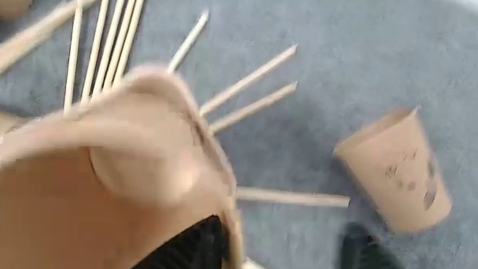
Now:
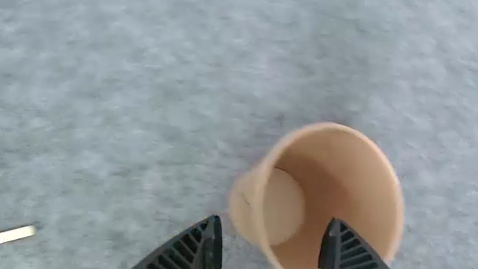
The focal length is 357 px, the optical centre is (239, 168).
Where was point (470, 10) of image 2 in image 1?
out of view
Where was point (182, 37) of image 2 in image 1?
[454, 105]
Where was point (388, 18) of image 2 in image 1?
out of view
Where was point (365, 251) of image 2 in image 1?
on the gripper
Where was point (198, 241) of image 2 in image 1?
on the gripper
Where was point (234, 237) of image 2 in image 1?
[463, 242]
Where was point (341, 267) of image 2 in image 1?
on the gripper
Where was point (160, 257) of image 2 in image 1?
on the gripper
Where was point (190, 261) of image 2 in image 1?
on the gripper
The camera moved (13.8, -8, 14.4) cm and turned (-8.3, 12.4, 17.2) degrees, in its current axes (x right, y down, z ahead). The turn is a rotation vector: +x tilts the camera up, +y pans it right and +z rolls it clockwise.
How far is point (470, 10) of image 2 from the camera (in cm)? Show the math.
In image 1: out of view, so can't triangulate
Depth ≈ 29.9 cm
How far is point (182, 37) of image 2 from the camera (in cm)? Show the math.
In image 1: (454, 105)
Lens distortion: small
With the camera's turn undone = (454, 105) rotated by (8.3, -12.4, -17.2) degrees = (334, 11)
Shift in x = 334 - 182 = 152 px
Pixels from centre = 334 - 239 = 95 px
Depth = (focal length * move right - pixels from centre * move ahead) / shift = (357 * 13.8 - 95 * 14.4) / 152 = (4926.6 - 1368) / 152 = 3558.6 / 152 = 23.4 cm
